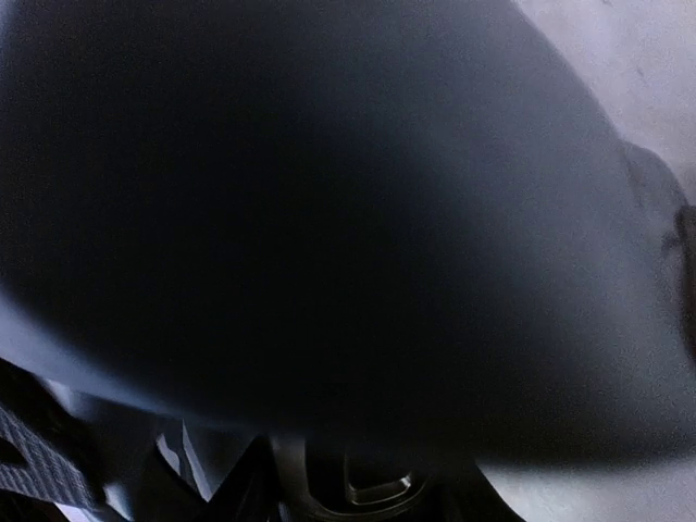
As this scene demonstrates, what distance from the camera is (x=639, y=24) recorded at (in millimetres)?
49

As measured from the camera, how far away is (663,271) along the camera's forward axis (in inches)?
2.56

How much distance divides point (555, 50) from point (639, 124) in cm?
2.6

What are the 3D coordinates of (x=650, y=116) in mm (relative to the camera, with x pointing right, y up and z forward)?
(60, 29, 56)

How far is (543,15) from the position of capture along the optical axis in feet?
0.22

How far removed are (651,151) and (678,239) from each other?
0.02m

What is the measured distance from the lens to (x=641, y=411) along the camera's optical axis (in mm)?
79

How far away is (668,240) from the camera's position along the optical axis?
6.2 centimetres

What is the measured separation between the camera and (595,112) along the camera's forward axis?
68 millimetres

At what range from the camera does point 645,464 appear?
0.08 m

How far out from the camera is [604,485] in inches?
3.83

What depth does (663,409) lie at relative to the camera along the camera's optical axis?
0.07 meters

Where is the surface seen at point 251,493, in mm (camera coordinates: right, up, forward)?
(-19, -45, 63)

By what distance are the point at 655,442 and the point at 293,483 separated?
0.10m

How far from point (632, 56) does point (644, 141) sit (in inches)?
0.70

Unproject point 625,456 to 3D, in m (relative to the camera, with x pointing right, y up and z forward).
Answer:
(0.086, -0.060, 0.086)
